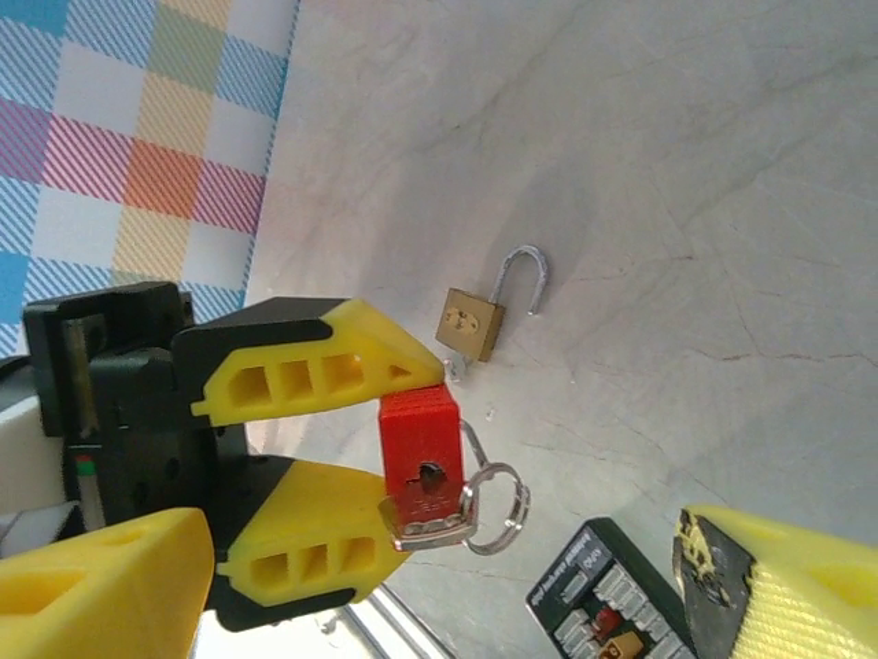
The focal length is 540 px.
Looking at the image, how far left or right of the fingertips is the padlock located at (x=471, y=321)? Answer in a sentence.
The left/right displacement of the padlock located at (x=471, y=321) relative to the tool tip is 2 centimeters to the right.
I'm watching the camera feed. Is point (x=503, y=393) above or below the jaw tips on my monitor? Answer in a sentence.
In the 2D image, point (x=503, y=393) is above the jaw tips.
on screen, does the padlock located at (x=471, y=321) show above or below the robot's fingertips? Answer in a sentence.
The padlock located at (x=471, y=321) appears above the robot's fingertips in the photo.
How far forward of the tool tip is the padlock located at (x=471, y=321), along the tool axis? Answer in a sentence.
The approach-axis offset between the TCP and the padlock located at (x=471, y=321) is 26 centimeters.
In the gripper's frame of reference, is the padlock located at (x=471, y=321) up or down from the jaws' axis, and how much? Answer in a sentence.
The up/down offset of the padlock located at (x=471, y=321) from the tool axis, in the end effector's frame, is 8 centimeters down.
